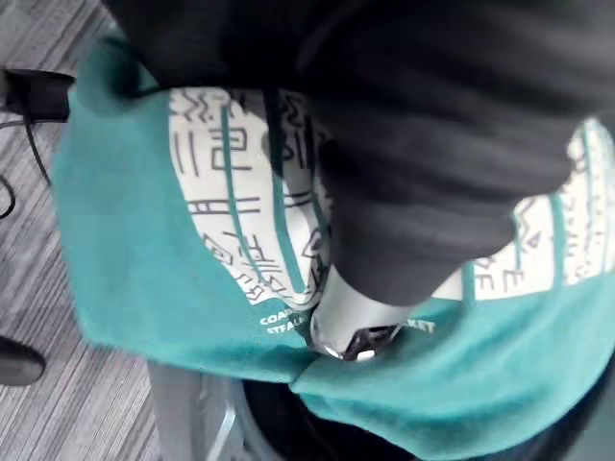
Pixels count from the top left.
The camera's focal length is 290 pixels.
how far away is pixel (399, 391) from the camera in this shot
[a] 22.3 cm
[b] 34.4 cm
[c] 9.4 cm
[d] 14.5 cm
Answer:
c
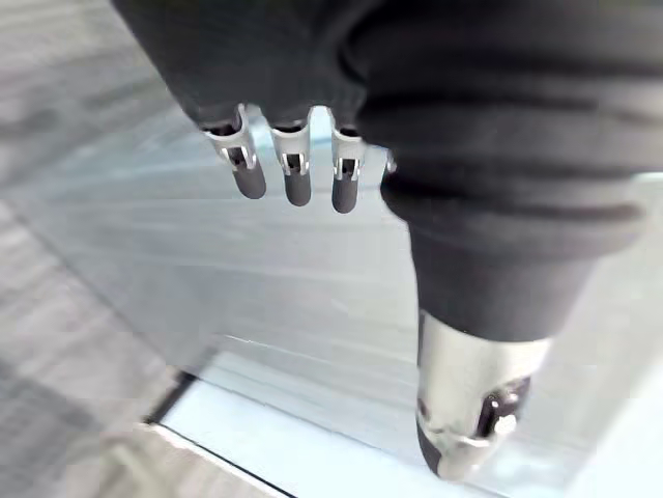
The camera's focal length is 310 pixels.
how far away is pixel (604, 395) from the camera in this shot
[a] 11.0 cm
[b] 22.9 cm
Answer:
b
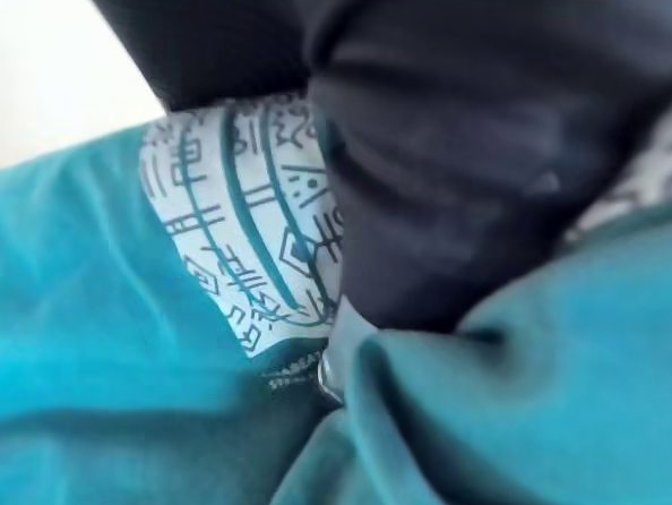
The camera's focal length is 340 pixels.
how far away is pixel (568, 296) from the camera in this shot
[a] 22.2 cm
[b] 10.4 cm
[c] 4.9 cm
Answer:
c
